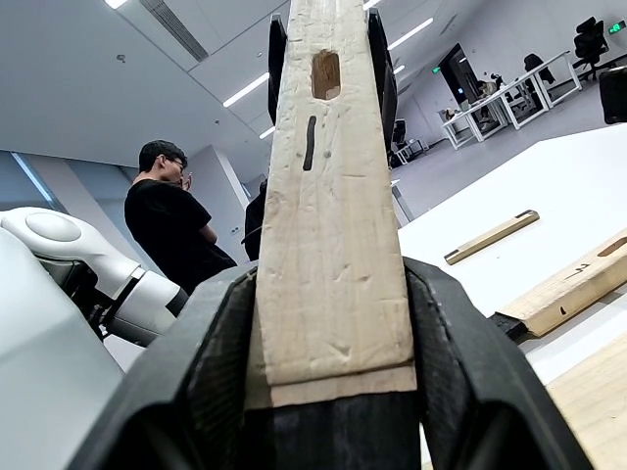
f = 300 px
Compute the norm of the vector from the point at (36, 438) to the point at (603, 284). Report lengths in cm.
42.4

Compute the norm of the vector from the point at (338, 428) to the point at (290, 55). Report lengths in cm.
12.3

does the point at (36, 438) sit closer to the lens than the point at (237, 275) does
no

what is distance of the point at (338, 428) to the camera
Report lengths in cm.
6.6

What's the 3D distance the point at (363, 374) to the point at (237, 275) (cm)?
3.9

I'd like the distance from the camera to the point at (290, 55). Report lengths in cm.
11.2

